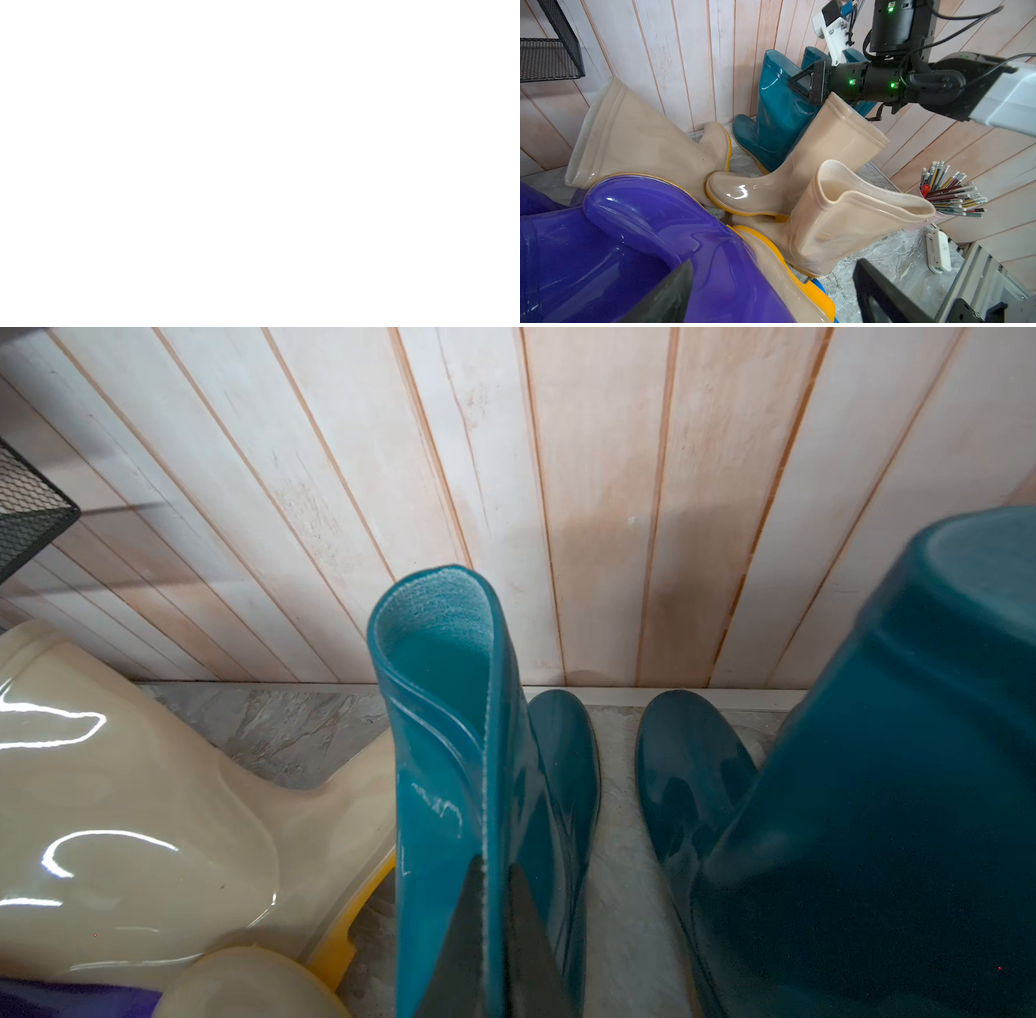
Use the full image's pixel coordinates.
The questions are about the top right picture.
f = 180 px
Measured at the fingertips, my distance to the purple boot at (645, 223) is 18 cm.
